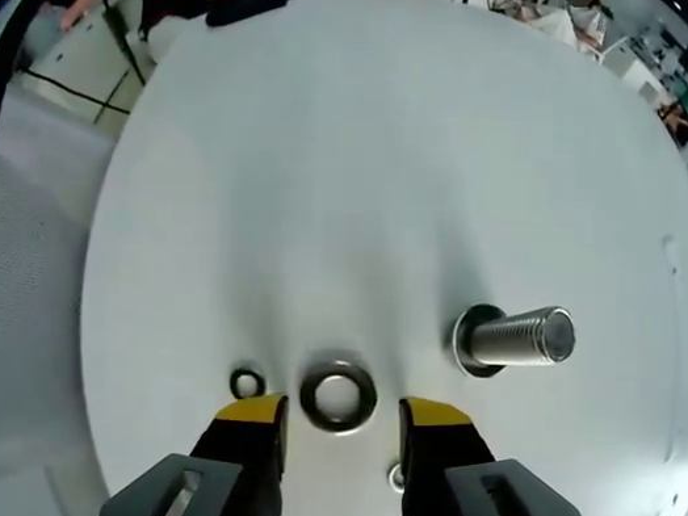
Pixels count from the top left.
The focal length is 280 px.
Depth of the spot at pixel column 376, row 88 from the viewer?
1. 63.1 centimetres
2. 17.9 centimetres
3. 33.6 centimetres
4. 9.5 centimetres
2. 17.9 centimetres
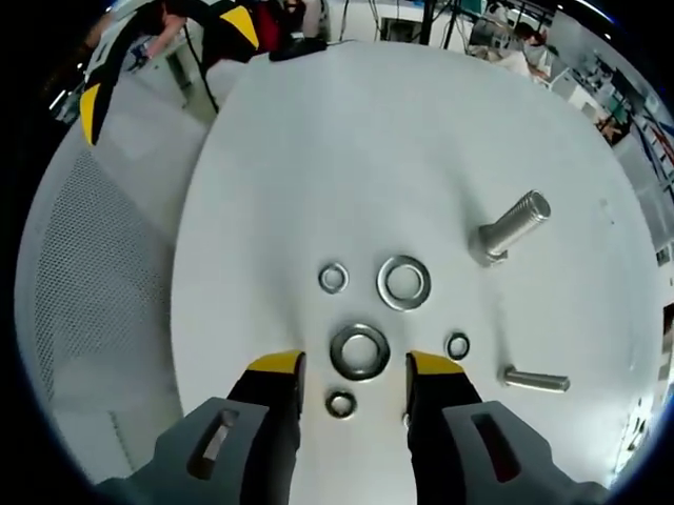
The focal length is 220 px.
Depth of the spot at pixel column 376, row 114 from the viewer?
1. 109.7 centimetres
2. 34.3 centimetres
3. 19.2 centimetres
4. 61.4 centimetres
3. 19.2 centimetres
